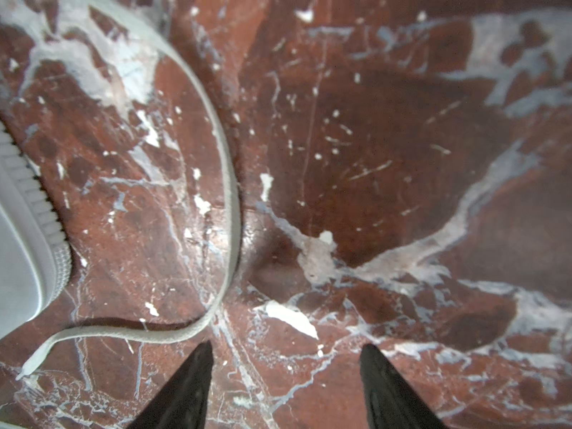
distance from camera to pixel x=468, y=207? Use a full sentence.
Pixel x=468, y=207 has a depth from the camera of 8.0cm.

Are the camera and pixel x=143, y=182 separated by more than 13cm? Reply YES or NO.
NO.

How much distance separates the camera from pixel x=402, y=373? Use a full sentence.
From the viewpoint of this photo, pixel x=402, y=373 is 10.9cm away.

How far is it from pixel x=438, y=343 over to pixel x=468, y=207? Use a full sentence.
As the crow flies, pixel x=438, y=343 to pixel x=468, y=207 is 5.6cm.

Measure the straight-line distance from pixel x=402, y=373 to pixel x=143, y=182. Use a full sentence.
The distance from pixel x=402, y=373 to pixel x=143, y=182 is 13.7cm.

